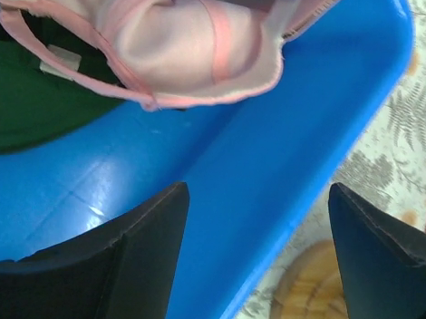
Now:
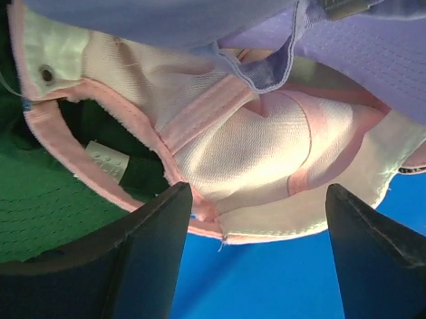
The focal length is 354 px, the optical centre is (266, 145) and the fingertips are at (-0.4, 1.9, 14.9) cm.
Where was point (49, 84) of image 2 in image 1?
out of view
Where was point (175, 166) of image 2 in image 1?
[113, 52]
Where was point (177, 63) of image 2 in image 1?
out of view
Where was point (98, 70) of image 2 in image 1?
out of view
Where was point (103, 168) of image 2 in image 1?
[62, 62]
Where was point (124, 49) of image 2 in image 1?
out of view
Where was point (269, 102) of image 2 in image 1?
[179, 2]
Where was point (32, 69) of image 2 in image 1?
out of view
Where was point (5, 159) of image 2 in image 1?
out of view
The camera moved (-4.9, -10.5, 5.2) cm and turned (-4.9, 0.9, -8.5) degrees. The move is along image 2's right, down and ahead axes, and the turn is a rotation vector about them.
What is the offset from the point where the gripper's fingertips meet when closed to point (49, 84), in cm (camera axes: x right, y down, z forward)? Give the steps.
Match in image 1: out of view, so can't triangulate
Depth by eye: about 14.6 cm
Right of the camera: about -9.1 cm
Down from the camera: about -2.6 cm
Offset = (right, down, depth) - fingertips = (-9.1, -2.6, 14.6) - (-0.4, 1.9, 14.9) = (-8.7, -4.5, -0.3) cm
Between the fingers? no
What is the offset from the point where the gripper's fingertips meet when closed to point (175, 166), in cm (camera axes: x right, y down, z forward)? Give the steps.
Match in image 1: (113, 52)
Lens distortion: small
Corrected for the turn = (113, 52) rotated by (4.9, -0.9, 8.5) degrees = (120, -5)
Parallax in y = -5 - 166 = -171 px
Pixels from centre = -5 - 145 = -150 px
Depth = (focal length * move down - pixels from centre * move ahead) / parallax = (354 * (-10.5) - (-150) * 5.2) / (-171) = (-3717 - (-780)) / (-171) = -2937 / (-171) = 17.2 cm
Right of the camera = (x - centre x) * depth / focal length = (175 - 266) * 17.2 / 354 = -4.4 cm
Down from the camera = (y - centre y) * depth / focal length = (166 - 145) * 17.2 / 354 = 1.0 cm
Offset = (right, down, depth) - fingertips = (-4.4, 1.0, 17.2) - (-0.4, 1.9, 14.9) = (-4.0, -0.9, 2.3) cm
Between the fingers? no
